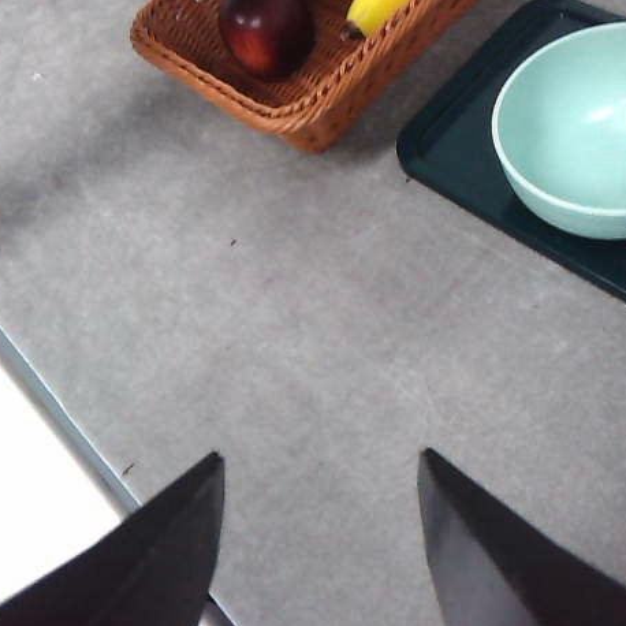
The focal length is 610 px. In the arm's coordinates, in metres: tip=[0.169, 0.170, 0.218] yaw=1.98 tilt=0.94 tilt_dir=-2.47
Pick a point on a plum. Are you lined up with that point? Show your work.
Plum: pixel (268, 28)
Going straight down, the gripper lands at: (453, 591)
Offset right in the image ≈ -0.080 m
Offset up in the image ≈ 0.339 m
Image right, in the arm's axes = (cos(yaw), sin(yaw)) = (cos(1.98), sin(1.98)) = (-0.398, 0.917)
Image up, in the arm's axes = (-sin(yaw), cos(yaw)) = (-0.917, -0.398)
Move = offset right × image right + offset up × image up = -0.080 × (-0.398, 0.917) + 0.339 × (-0.917, -0.398) = (-0.279, -0.208) m
New position = tip + move = (0.169, 0.170) + (-0.279, -0.208) = (-0.110, -0.038) m
Distance to move = √((-0.279)² + (-0.208)²) = 0.348 m
Lined up (within 0.02 m)? 0.348 ≥ 0.02, so no
